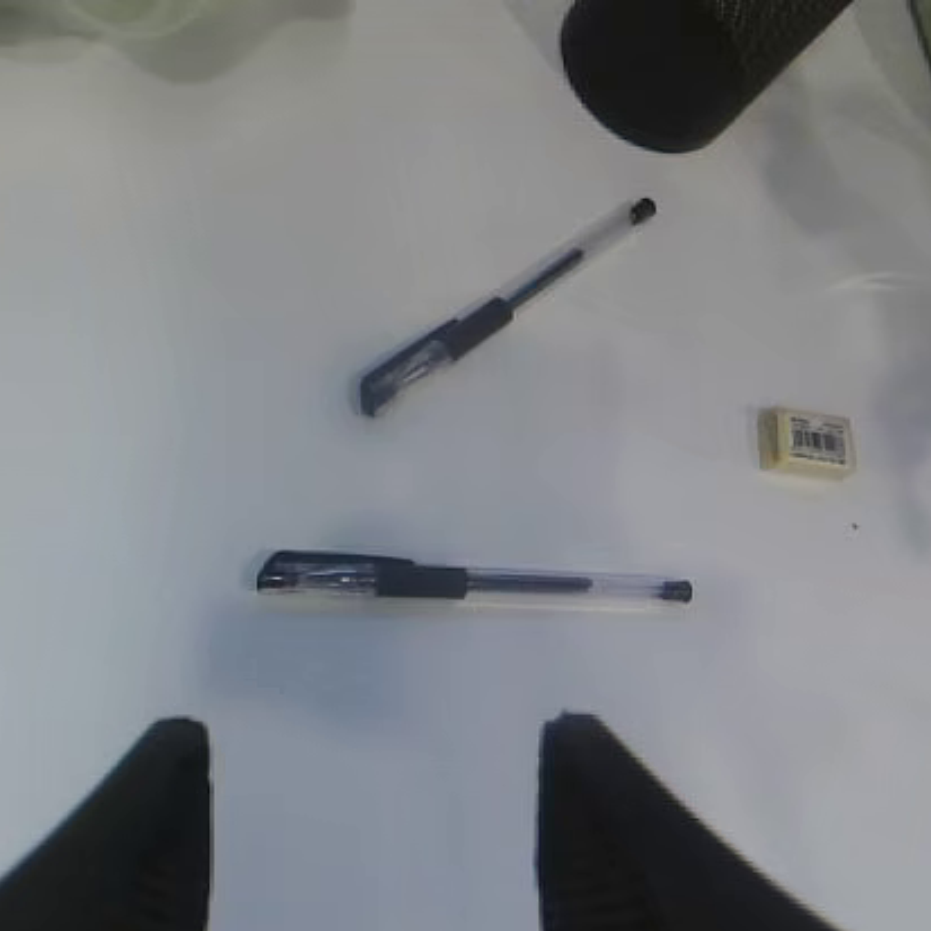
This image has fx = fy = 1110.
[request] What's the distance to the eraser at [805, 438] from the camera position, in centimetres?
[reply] Approximately 40.5cm.
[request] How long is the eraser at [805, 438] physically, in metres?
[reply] Approximately 0.035m.
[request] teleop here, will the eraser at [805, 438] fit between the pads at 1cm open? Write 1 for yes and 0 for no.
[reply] 0
